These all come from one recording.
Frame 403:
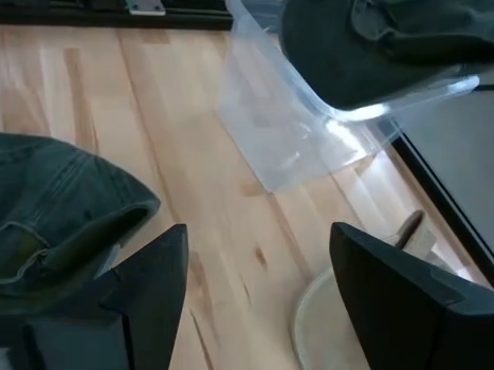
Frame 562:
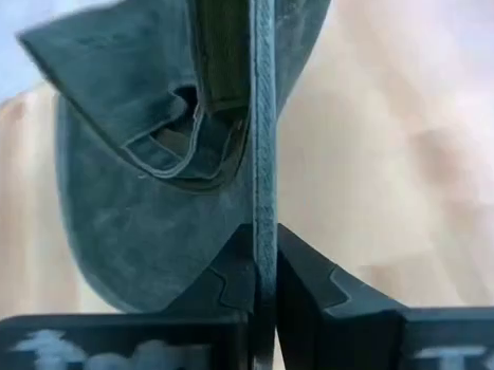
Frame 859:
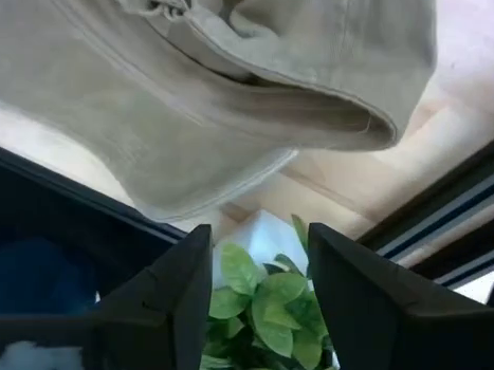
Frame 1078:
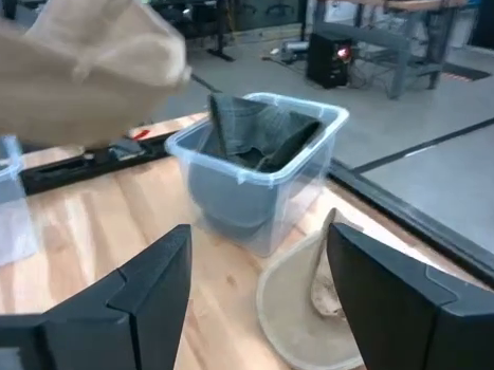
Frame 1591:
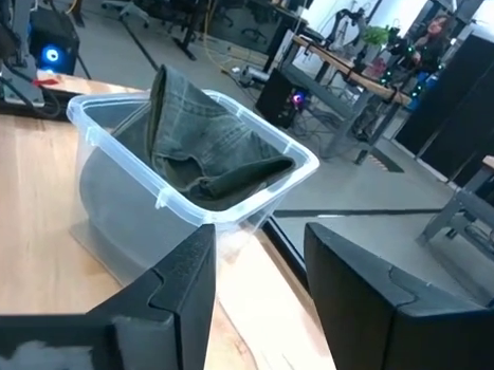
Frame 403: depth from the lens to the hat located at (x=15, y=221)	11 inches
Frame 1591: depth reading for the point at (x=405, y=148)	212 inches
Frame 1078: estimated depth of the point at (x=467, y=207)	79 inches
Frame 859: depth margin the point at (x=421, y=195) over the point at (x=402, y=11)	4 inches
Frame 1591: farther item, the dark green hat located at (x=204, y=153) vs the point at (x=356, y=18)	the point at (x=356, y=18)
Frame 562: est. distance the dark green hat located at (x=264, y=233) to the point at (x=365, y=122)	6 inches
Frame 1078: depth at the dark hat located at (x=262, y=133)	22 inches
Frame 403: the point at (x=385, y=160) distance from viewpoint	20 inches
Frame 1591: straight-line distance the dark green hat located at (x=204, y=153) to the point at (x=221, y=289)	6 inches
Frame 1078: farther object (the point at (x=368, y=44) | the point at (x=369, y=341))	the point at (x=368, y=44)
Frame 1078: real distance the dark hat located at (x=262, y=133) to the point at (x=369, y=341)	19 inches
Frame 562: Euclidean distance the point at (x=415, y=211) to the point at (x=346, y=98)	3 inches
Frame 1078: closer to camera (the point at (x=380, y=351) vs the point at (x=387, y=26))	the point at (x=380, y=351)
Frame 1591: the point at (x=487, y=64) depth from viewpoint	177 inches
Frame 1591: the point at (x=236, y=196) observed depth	14 inches
